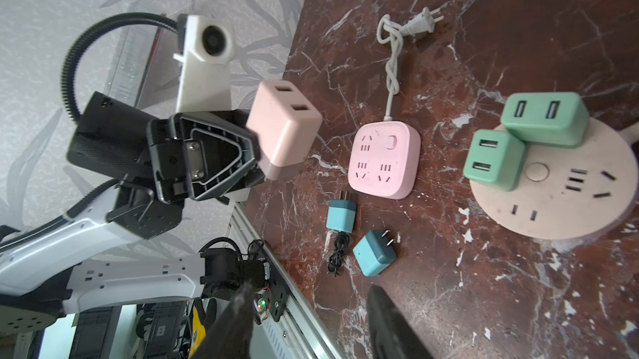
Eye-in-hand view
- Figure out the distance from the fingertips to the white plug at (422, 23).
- 36.6 cm
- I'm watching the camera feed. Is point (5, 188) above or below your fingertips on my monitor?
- above
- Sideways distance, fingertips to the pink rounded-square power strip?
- right by 11.2 cm
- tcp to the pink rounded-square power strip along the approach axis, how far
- 23.7 cm
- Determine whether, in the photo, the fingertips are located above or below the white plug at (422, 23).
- below
